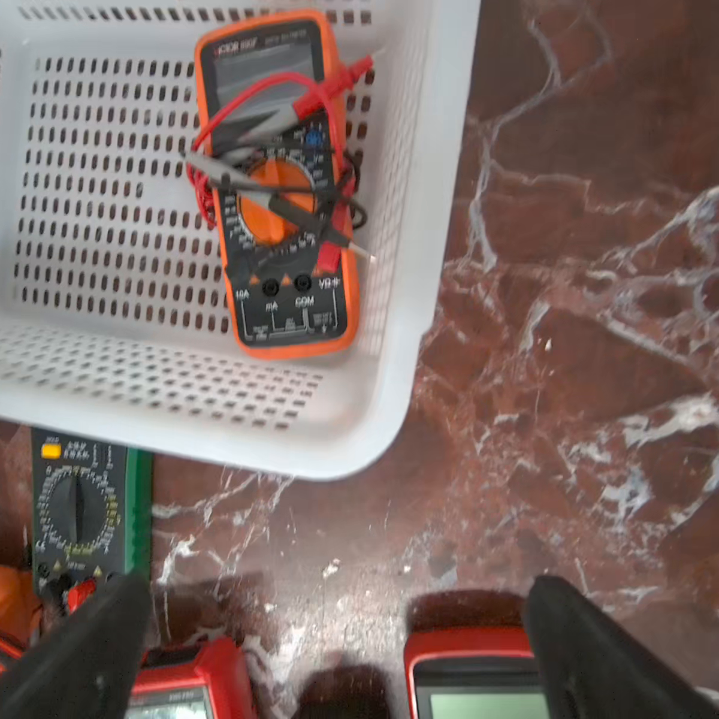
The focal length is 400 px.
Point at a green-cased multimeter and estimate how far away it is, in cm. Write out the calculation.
Location: (89, 477)
Opposite edges: (33, 514), (150, 513)
Apparent size = √((150 - 33)² + (514 - 513)²) = 117 px
Physical size ≈ 8.0 cm
Distance from the camera = focal length · physical size / apparent size = 400 · 8.0 / 117 = 27.4 cm
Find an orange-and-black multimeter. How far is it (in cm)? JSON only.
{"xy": [293, 295], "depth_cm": 23.2}
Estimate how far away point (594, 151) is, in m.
0.240
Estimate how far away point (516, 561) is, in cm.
25.2
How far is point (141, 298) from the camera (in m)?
0.287
